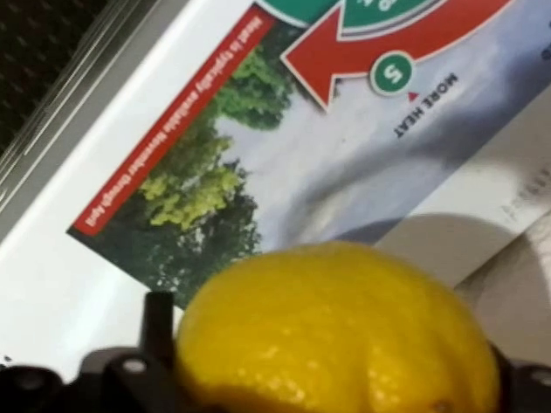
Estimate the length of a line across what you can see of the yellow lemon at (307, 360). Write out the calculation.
Physical span ≈ 6.5 cm
Edges: (177, 360), (495, 360)
Span in the image = 495 − 177 = 318 px
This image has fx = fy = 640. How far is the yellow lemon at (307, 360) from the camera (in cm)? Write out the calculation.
Depth = focal length × physical span / span in the image = 640 × 6.5 / 318 = 13.1 cm
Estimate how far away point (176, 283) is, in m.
0.200
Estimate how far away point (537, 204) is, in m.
0.189
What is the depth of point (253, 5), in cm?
15.6
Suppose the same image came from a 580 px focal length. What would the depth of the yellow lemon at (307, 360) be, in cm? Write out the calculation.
Depth = focal length × physical span / span in the image = 580 × 6.5 / 318 = 11.9 cm
